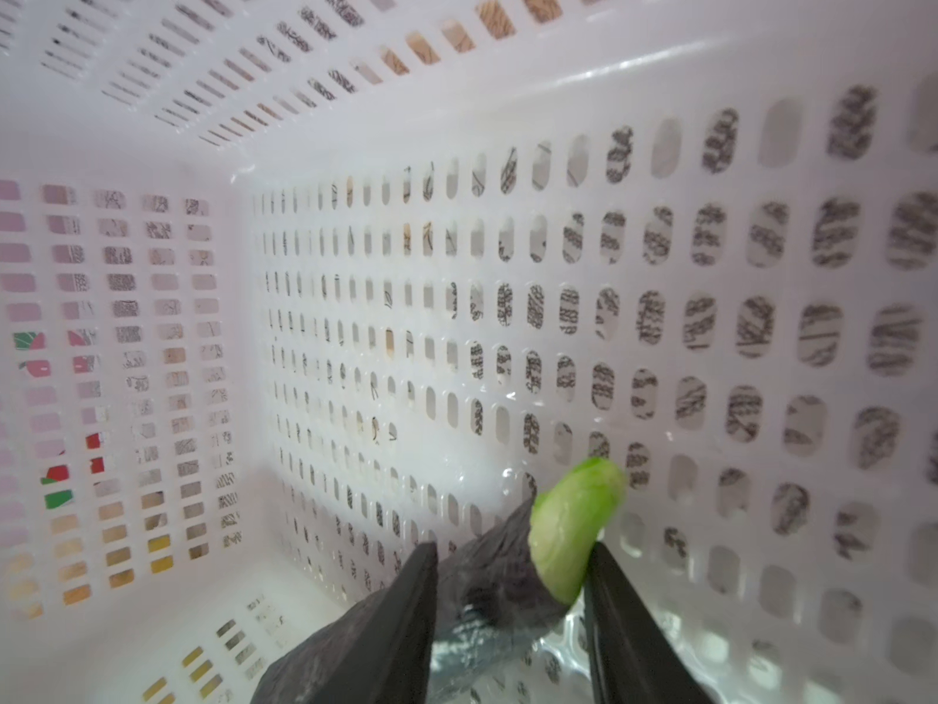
> Tell me the horizontal and vertical moves to align the end effector with the white perforated basket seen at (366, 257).
5.0 centimeters left / 4.9 centimeters up
> how far do I still have to push forward to be even with the white perforated basket
about 7.7 centimeters
> In the left-right direction, how far is the dark long vegetable from the fingers?
0.1 centimeters right
